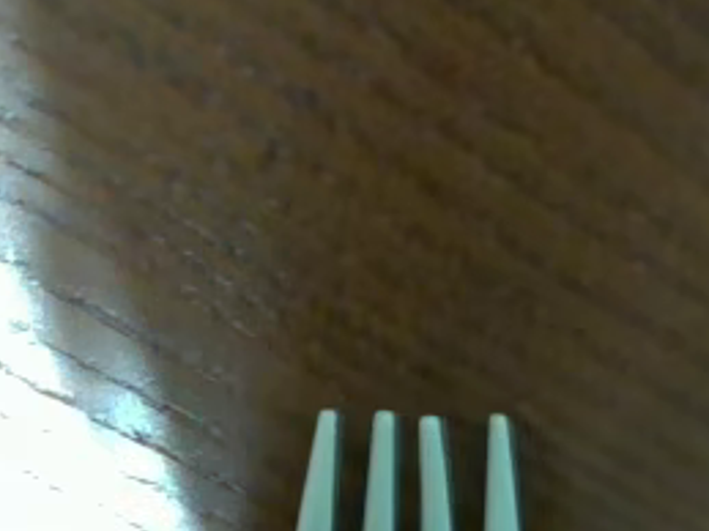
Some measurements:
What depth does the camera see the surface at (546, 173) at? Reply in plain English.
Close to 7.1 centimeters.
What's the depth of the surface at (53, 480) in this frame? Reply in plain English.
Looks like 8.4 centimeters.
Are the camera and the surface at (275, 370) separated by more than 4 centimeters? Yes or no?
Yes.
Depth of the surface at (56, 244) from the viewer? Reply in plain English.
7.5 centimeters.
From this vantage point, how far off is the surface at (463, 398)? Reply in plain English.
Approximately 8.0 centimeters.
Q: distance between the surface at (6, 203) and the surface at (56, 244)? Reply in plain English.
Approximately 0.5 centimeters.
